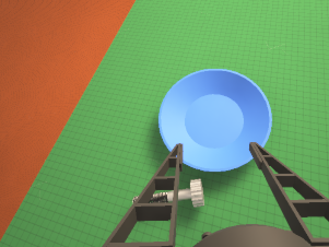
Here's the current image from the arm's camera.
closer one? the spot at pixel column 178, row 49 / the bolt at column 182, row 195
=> I'd say the bolt at column 182, row 195.
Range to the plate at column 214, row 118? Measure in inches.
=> Estimated at 10.6 in.
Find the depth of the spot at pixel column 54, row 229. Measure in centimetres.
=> The spot at pixel column 54, row 229 sits about 27.5 cm away.
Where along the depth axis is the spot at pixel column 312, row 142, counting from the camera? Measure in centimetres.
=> The depth is 22.9 cm.
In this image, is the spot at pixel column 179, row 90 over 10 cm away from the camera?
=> Yes
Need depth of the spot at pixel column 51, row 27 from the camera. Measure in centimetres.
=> I'd estimate 199.2 cm.
